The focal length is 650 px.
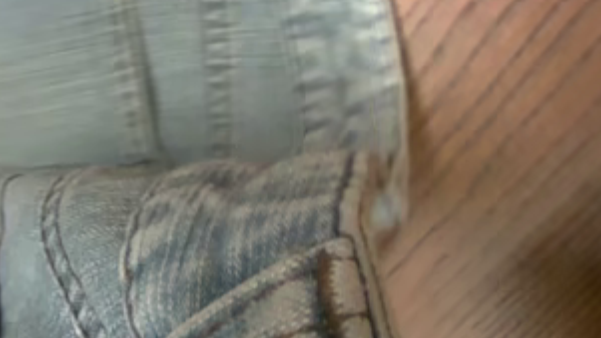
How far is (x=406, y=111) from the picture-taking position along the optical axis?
0.255 m

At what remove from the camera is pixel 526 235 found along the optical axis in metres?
0.254

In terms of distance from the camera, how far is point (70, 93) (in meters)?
0.271

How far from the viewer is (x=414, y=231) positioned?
262mm

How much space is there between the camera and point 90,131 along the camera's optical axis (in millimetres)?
270

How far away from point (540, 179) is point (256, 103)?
11.0 centimetres

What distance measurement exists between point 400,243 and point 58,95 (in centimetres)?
15.6

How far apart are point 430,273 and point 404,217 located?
0.025 metres

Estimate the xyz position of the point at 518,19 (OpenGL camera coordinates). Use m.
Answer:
(0.076, 0.052, -0.243)

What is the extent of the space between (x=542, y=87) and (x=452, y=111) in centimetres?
3.2

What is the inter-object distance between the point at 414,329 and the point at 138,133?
0.140 metres

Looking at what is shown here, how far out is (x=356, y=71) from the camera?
0.252 metres

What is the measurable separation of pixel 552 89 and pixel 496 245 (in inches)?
2.38

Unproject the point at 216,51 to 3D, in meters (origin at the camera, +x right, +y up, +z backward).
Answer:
(-0.033, 0.046, -0.257)

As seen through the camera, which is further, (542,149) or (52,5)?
(52,5)

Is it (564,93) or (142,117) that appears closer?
(564,93)

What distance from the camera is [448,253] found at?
26.1cm

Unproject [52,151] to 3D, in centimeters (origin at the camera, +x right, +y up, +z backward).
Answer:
(-10.8, 0.8, -27.4)

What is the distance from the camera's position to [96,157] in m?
0.270

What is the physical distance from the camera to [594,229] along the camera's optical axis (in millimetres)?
248
